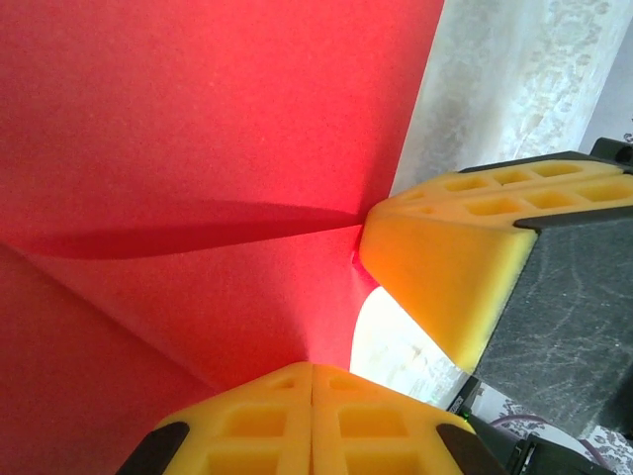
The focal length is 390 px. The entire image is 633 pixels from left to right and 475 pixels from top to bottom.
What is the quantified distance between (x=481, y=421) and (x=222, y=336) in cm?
39.0

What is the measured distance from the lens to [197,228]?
6.7 centimetres

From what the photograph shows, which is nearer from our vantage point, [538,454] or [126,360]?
[126,360]

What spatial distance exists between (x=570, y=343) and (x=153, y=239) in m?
0.079

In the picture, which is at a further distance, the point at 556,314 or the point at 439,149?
the point at 439,149

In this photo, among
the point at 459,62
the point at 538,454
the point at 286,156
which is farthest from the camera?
the point at 538,454

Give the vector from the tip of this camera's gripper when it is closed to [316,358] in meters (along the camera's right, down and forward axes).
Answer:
(0.001, 0.001, 0.021)

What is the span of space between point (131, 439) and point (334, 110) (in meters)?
0.077

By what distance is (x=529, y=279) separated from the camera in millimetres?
71

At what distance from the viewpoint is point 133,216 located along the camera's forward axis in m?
0.058

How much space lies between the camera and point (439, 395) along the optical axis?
327 mm

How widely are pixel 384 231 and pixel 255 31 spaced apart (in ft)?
0.182

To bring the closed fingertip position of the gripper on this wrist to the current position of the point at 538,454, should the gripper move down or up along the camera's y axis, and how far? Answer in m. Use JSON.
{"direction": "down", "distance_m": 0.151}

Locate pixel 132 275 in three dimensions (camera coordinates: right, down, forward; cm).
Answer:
(-2.8, 0.5, 6.1)

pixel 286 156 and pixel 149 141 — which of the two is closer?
pixel 149 141

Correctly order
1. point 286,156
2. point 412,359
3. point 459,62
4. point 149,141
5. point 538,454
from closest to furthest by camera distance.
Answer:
point 149,141
point 286,156
point 459,62
point 412,359
point 538,454

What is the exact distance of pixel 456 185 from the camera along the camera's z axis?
107 millimetres

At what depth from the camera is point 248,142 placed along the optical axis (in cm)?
6.9

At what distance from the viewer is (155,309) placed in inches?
2.60

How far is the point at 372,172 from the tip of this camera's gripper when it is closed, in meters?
0.056

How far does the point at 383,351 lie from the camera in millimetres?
167

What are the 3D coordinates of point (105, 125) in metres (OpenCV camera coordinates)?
(-0.027, -0.015, 0.050)

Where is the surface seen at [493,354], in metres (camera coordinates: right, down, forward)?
(0.037, 0.023, 0.077)

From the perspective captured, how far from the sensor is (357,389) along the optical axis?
0.252 feet

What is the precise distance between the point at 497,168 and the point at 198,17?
91 millimetres

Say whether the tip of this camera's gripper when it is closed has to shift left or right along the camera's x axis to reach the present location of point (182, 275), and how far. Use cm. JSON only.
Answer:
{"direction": "left", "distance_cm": 2.3}

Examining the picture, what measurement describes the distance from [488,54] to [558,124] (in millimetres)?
208
